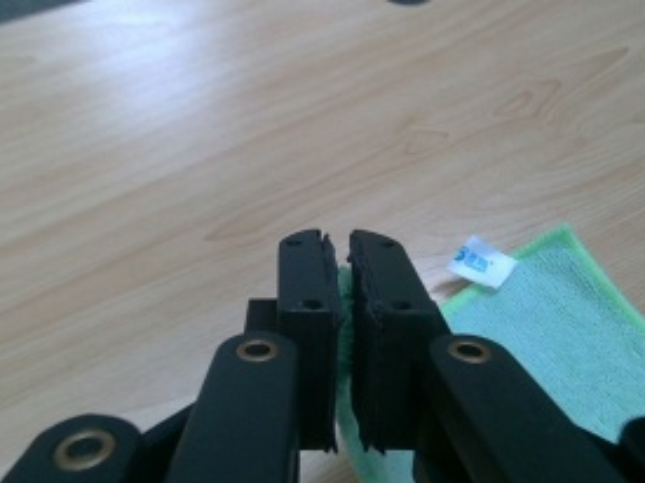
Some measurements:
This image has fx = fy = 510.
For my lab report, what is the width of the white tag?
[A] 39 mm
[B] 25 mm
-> [B] 25 mm
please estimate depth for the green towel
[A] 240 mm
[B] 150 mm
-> [A] 240 mm
